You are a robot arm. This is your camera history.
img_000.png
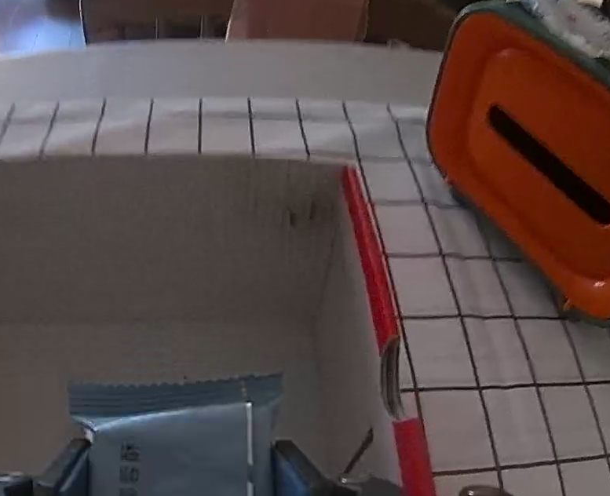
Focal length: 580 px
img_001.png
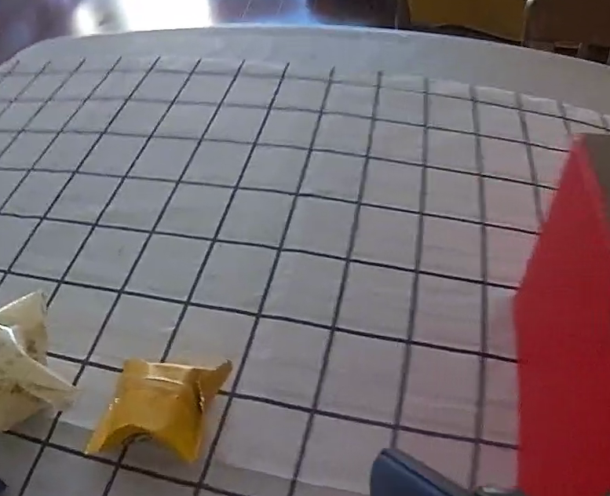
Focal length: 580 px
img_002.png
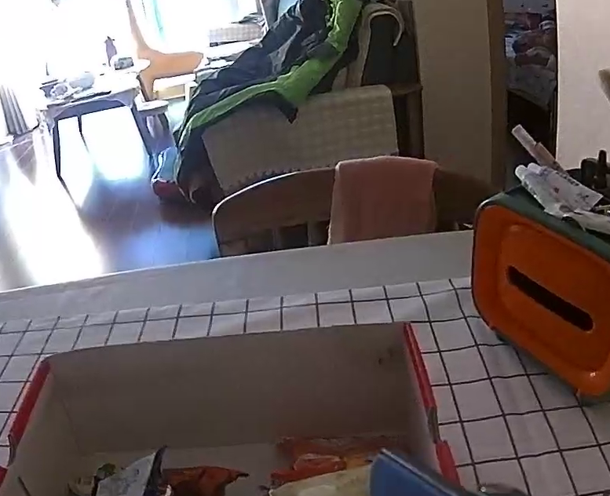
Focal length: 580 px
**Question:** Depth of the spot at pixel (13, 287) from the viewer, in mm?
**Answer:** The depth is 2388 mm.

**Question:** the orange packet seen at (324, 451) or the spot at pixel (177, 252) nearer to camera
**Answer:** I'd say the orange packet seen at (324, 451).

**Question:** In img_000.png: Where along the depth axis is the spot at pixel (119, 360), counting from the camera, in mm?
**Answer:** 279 mm from the camera.

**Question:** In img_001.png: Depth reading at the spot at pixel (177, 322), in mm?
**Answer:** About 288 mm from the camera.

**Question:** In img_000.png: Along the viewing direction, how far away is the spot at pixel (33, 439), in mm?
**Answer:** It's roughly 242 mm from the lens.

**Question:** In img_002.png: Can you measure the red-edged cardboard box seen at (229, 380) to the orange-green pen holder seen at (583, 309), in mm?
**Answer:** 284 mm or so.

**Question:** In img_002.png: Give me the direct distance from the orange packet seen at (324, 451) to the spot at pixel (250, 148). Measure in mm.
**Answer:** roughly 1705 mm

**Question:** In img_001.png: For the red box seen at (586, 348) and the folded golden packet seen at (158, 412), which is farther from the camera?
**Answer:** The more distant is the folded golden packet.

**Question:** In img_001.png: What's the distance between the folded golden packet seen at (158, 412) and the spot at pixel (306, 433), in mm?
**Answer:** Straight line: 66 mm.

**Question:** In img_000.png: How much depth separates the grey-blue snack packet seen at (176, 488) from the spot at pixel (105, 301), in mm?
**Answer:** I'd say 164 mm.

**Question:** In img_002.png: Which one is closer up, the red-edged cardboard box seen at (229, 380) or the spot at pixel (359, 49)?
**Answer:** That's the red-edged cardboard box seen at (229, 380).

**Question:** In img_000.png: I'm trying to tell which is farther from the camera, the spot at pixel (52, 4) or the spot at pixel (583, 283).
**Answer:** Probably the spot at pixel (52, 4).

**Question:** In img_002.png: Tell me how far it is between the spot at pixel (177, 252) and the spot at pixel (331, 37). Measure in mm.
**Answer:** ~1118 mm

